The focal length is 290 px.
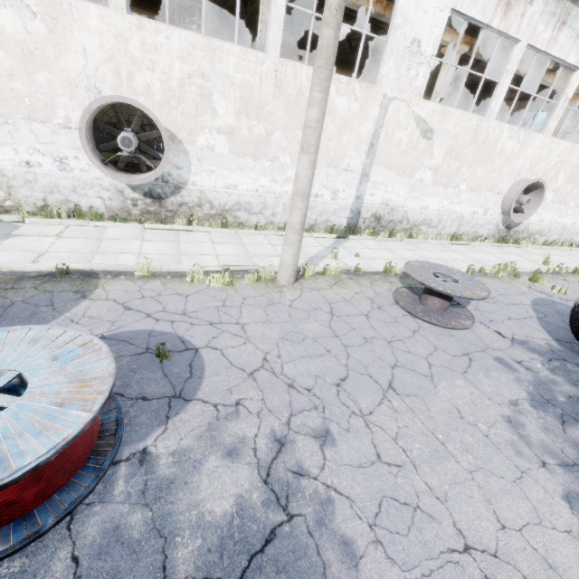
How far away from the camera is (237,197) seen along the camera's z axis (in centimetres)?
1047

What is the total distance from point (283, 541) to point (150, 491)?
4.64ft

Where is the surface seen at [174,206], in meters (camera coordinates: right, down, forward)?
(-3.95, -2.83, 9.91)

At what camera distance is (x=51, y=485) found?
105 inches

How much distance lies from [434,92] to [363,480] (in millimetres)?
17377

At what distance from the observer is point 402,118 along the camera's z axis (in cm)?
1107

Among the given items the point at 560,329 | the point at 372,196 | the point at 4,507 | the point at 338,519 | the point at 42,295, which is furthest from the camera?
the point at 372,196

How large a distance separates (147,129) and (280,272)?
27896 millimetres

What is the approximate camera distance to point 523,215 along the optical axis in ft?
50.9

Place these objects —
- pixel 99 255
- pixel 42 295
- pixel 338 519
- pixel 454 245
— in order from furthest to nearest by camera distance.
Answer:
pixel 454 245, pixel 99 255, pixel 42 295, pixel 338 519

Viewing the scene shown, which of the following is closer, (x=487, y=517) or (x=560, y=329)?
(x=487, y=517)

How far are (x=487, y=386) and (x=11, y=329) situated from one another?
722cm

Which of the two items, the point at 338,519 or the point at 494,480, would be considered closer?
the point at 338,519

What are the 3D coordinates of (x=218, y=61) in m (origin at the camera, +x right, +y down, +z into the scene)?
(-2.06, -6.61, 8.38)

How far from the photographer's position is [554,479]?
3.83 meters

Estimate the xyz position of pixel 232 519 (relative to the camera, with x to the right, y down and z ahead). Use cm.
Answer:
(-57, 227, 286)

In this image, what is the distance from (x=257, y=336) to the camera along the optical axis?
17.9ft

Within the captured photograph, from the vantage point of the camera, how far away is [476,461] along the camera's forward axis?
12.7 ft

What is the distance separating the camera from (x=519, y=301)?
916 centimetres

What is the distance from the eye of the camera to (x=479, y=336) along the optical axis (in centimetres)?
680

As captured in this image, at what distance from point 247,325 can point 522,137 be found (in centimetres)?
1597

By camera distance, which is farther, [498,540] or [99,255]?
[99,255]

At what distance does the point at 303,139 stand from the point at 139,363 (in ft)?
17.1
